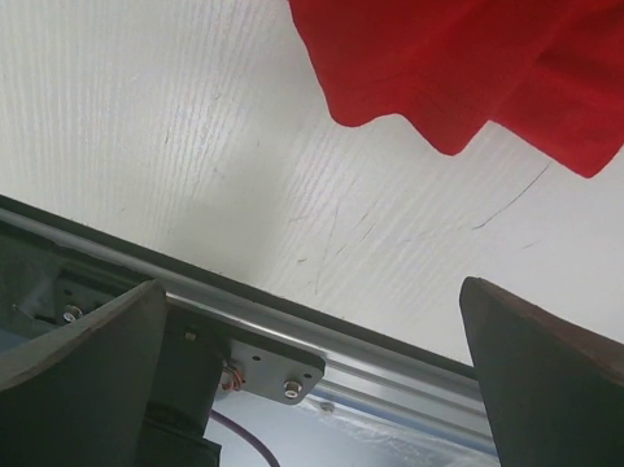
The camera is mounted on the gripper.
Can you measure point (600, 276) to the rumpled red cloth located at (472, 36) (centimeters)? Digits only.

16.7

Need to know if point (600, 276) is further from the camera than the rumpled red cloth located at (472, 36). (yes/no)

Yes.

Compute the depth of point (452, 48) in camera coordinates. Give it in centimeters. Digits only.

17.8

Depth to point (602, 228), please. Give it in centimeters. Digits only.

25.2

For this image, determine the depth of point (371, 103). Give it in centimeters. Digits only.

20.0

